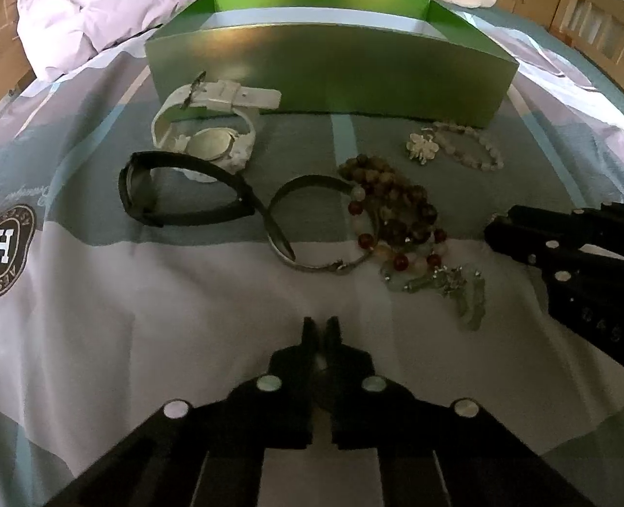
| black watch pixel | (172, 194) |
| open green box pixel | (332, 72) |
| viewer distance to the white watch (cm) | 19.6 |
| bedsheet position in the image | (123, 306) |
| less depth (point (572, 256) vs point (158, 115)) | point (572, 256) |
